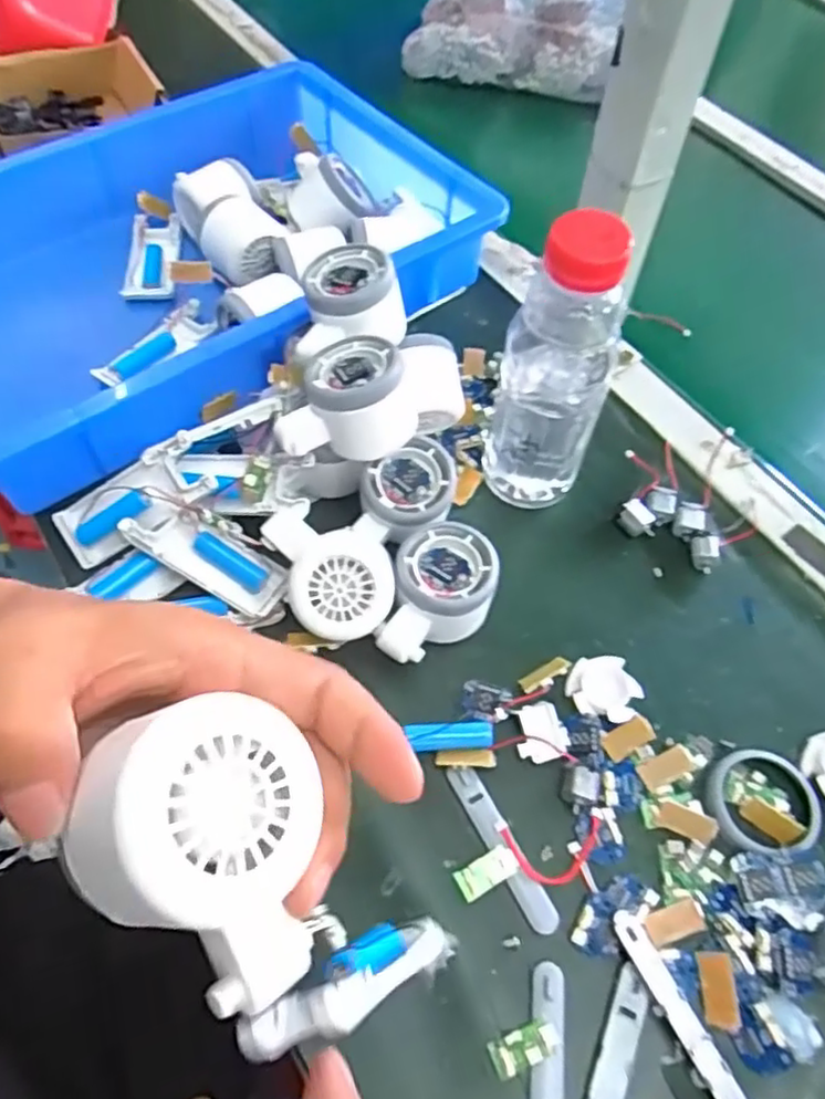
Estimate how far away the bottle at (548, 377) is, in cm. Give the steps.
Opposite edges: (597, 208), (521, 509)
True span ≈ 18.3 cm
Span in the image = √((597 - 521)² + (509 - 208)²) = 310 px
Focal length ≈ 730 px
Depth = focal length × true span / span in the image = 730 × 18.3 / 310 = 43.1 cm
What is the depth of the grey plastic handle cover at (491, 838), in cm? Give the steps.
Opposite edges: (456, 768), (553, 934)
True span ≈ 10.1 cm
Span in the image = √((553 - 456)² + (934 - 768)²) = 192 px
Depth = focal length × true span / span in the image = 730 × 10.1 / 192 = 38.4 cm
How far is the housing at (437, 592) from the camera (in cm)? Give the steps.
Opposite edges: (417, 531), (417, 662)
True span ≈ 7.8 cm
Span in the image = 662 - 531 = 131 px
Depth = focal length × true span / span in the image = 730 × 7.8 / 131 = 43.5 cm
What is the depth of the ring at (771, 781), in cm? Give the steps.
Opposite edges: (703, 804), (820, 804)
True span ≈ 6.4 cm
Span in the image = 820 - 703 = 117 px
Depth = focal length × true span / span in the image = 730 × 6.4 / 117 = 39.9 cm
